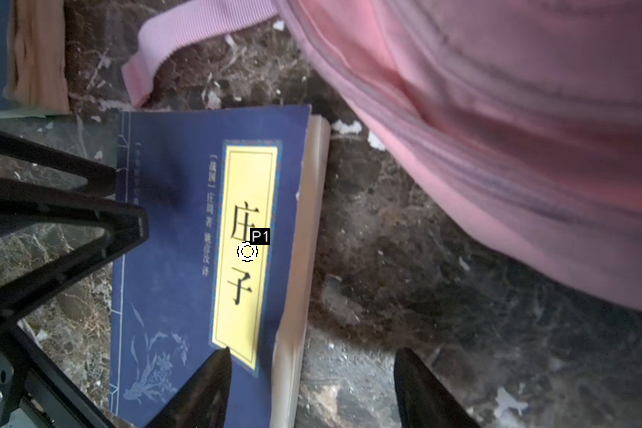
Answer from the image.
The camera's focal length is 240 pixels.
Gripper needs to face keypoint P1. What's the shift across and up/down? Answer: That's 0.027 meters left and 0.028 meters up.
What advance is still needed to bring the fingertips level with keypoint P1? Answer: 0.030 meters along the approach axis.
